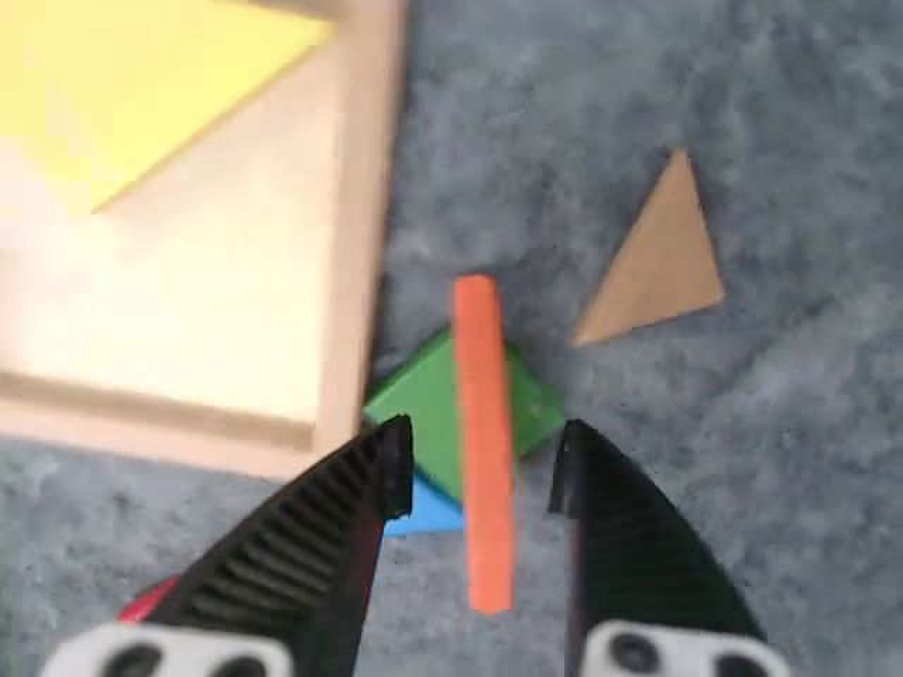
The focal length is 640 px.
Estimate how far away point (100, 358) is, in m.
0.161
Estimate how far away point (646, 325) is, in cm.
15.2
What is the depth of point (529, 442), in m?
0.155
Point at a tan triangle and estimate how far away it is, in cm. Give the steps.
Location: (649, 270)
Edges: (622, 244), (722, 299)
Span in pixels = sqrt((722 - 622)**2 + (299 - 244)**2) = 114 px
Physical span ~ 2.6 cm
Distance = focal length * physical span / span in pixels = 640 * 2.6 / 114 = 14.6 cm
